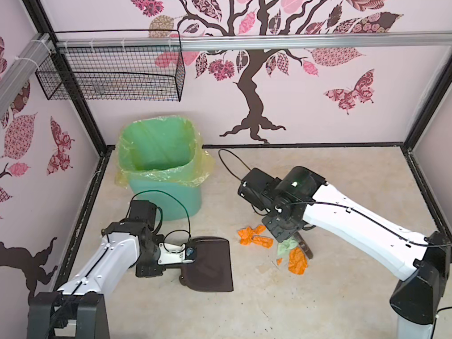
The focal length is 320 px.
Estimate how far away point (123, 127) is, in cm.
92.3
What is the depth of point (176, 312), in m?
0.855
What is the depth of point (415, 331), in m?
0.568
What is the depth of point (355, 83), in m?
1.102
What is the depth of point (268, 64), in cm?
103.4
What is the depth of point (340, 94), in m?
1.127
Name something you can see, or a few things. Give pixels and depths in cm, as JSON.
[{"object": "black wire mesh basket", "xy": [113, 66], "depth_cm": 96.4}]
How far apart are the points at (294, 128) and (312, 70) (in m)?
0.240
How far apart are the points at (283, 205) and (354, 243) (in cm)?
12.7
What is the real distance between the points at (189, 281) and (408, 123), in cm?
97.7
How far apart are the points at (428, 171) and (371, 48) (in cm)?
51.3
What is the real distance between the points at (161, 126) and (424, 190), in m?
0.938
